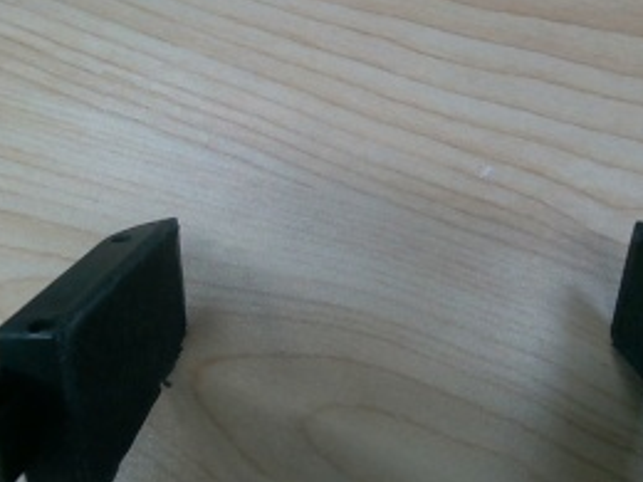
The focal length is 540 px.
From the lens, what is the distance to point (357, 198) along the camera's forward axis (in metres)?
0.12

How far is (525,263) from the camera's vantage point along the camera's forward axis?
107 mm

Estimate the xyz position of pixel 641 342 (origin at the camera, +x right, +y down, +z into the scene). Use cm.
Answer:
(5.0, 1.6, 8.2)

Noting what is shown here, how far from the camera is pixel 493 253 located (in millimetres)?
108

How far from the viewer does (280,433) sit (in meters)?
0.10

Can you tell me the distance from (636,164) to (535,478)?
2.80 inches

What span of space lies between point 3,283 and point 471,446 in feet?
0.31

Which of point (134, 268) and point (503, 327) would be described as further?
point (503, 327)

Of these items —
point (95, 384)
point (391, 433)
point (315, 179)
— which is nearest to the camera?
point (95, 384)

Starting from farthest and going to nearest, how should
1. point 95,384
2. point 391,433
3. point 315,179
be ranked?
point 315,179 → point 391,433 → point 95,384

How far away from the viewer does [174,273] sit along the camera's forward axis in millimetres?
89

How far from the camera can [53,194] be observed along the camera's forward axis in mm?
120

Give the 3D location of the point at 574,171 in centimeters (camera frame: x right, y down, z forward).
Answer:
(5.6, -1.5, 11.6)

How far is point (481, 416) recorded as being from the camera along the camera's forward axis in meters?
0.10

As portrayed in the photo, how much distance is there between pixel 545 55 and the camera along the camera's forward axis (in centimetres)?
13.1

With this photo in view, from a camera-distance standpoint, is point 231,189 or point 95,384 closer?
point 95,384

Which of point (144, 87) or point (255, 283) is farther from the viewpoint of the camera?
point (144, 87)

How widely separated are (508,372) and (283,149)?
0.07m

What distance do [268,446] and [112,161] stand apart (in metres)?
0.07

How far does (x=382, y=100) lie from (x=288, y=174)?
0.098 feet

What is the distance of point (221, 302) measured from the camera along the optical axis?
10.7cm

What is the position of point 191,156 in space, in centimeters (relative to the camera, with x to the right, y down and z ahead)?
(-2.9, -1.9, 12.3)
